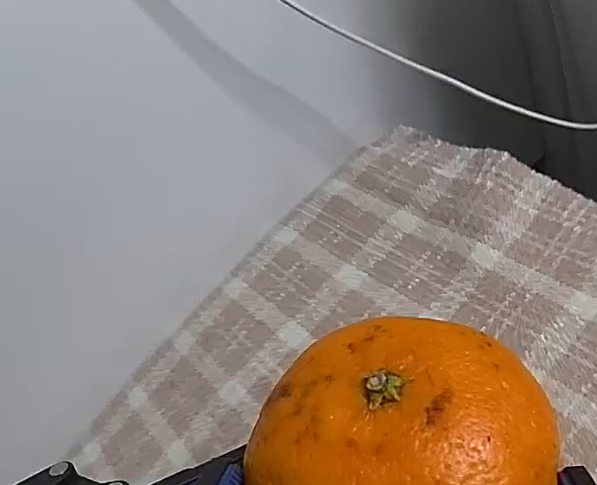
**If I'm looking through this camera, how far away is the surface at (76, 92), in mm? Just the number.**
218

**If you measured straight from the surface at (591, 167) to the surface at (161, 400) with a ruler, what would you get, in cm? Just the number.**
35.1

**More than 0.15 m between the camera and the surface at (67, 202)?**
yes

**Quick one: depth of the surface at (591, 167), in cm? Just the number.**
37.4

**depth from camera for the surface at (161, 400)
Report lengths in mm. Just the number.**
249

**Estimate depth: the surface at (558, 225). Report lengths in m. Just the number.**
0.209

